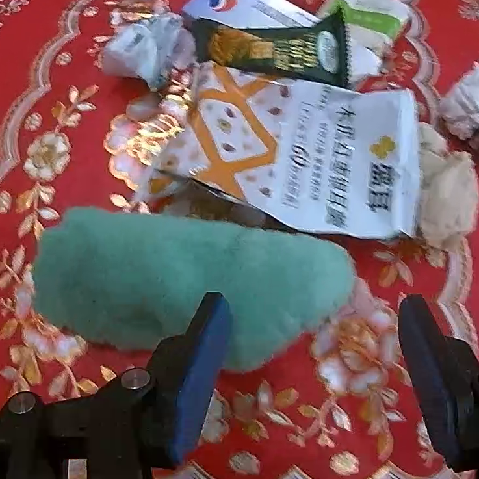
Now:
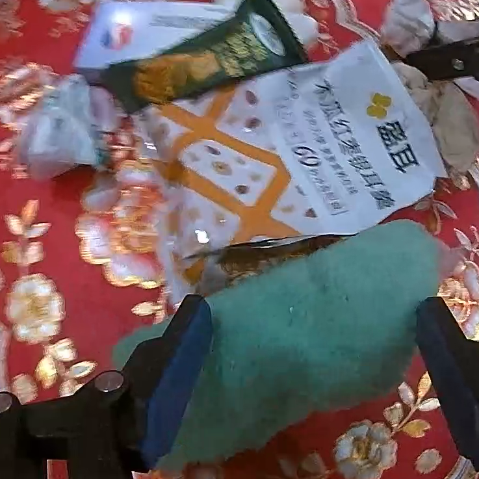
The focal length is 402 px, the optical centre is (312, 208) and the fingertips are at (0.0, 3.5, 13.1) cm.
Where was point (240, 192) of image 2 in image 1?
[224, 148]
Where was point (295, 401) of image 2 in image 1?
[154, 324]
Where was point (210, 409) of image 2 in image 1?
[90, 287]
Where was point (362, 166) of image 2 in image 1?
[338, 186]
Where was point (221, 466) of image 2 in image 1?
[86, 342]
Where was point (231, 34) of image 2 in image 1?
[297, 37]
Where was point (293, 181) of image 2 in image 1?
[272, 165]
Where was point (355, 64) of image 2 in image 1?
[383, 106]
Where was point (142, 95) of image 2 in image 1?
[211, 52]
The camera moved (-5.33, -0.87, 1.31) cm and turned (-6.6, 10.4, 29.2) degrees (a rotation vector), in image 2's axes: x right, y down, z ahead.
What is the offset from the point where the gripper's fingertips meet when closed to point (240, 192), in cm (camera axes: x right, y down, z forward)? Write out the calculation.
Match in image 1: (224, 148)
Lens distortion: small
With the camera's turn undone = (224, 148) rotated by (6.6, -10.4, -29.2) degrees = (112, 171)
Shift in x = 112 - 240 = -128 px
Pixels from centre = 112 - 312 = -200 px
Depth = (focal length * move right - pixels from centre * move ahead) / shift = (402 * (-5.33) - (-200) * 1.31) / (-128) = (-2142.66 - (-262)) / (-128) = -1880.66 / (-128) = 14.7 cm
Right of the camera = (x - centre x) * depth / focal length = (240 - 312) * 14.7 / 402 = -2.6 cm
Down from the camera = (y - centre y) * depth / focal length = (192 - 208) * 14.7 / 402 = -0.6 cm
Offset = (right, down, depth) - fingertips = (-2.6, -0.6, 14.7) - (0.0, 3.5, 13.1) = (-2.6, -4.1, 1.6) cm
Between the fingers? no
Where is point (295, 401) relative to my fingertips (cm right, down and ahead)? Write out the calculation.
Match in image 1: (154, 324)
Lens distortion: significant, but it mostly cancels in the depth
With the camera's turn undone = (154, 324) rotated by (6.6, -10.4, -29.2) degrees = (145, 366)
Shift in x = 145 - 295 = -150 px
Pixels from centre = 145 - 312 = -167 px
Depth = (focal length * move right - pixels from centre * move ahead) / shift = (402 * (-5.33) - (-167) * 1.31) / (-150) = (-2142.66 - (-218.77)) / (-150) = -1923.89 / (-150) = 12.8 cm
Right of the camera: about -0.6 cm
Down from the camera: about 6.7 cm
Offset = (right, down, depth) - fingertips = (-0.6, 6.7, 12.8) - (0.0, 3.5, 13.1) = (-0.6, 3.2, -0.3) cm
Between the fingers? no
